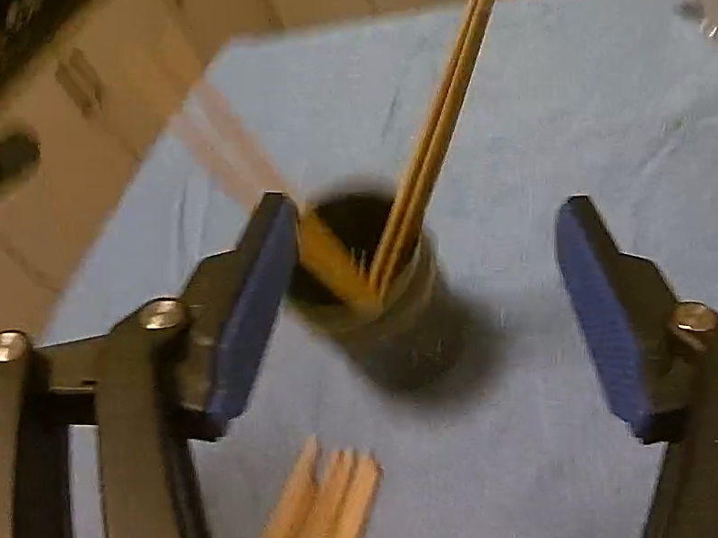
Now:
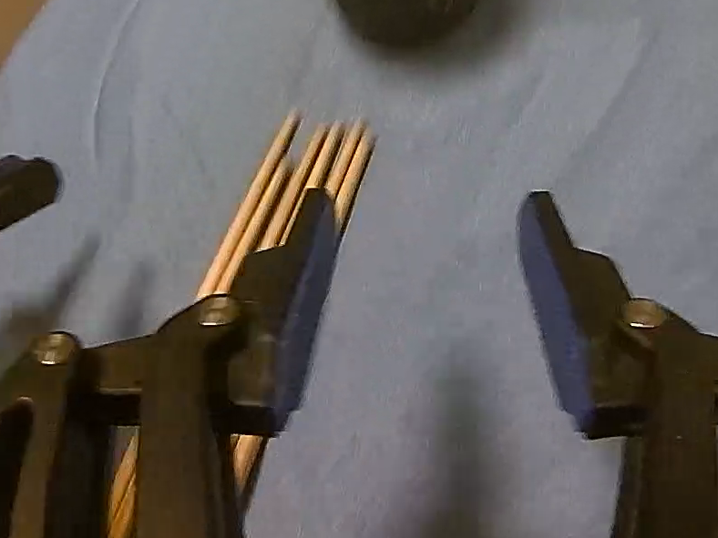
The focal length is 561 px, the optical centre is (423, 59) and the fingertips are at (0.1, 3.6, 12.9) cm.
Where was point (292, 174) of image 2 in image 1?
[319, 487]
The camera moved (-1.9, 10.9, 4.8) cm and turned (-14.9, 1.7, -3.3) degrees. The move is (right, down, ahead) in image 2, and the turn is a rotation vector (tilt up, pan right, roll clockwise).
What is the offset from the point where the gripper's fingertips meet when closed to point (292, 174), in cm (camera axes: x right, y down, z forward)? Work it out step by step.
Same point in image 1: (319, 487)
Lens distortion: too large to triangulate
Depth ≈ 23.5 cm
Right of the camera ≈ -5.7 cm
Down from the camera ≈ 5.0 cm
Offset = (right, down, depth) − fingertips = (-5.7, 5.0, 23.5) − (0.1, 3.6, 12.9) = (-5.8, 1.4, 10.6) cm
Between the fingers? no
